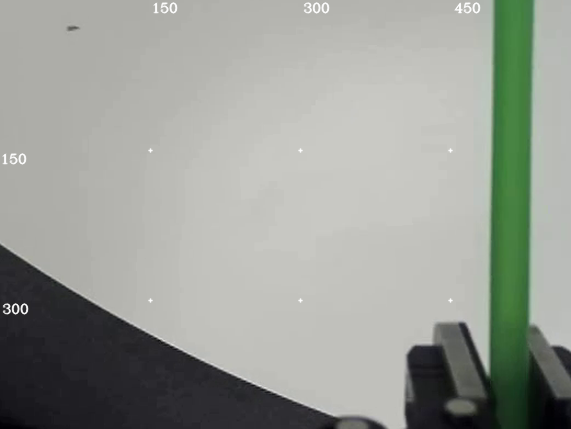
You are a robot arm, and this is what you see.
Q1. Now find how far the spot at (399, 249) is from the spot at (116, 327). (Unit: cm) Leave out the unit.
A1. 226.5

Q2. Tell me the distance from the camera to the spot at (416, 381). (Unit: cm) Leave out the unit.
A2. 14.4

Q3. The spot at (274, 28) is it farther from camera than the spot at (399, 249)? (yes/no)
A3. no

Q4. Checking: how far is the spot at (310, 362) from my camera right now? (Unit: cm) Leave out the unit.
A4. 60.8

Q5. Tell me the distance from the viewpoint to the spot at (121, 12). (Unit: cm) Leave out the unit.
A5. 37.0

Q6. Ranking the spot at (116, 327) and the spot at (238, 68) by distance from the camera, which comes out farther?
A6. spot at (116, 327)

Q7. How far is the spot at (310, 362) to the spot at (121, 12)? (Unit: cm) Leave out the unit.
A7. 33.6

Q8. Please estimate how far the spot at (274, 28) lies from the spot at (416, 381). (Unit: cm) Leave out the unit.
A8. 24.0

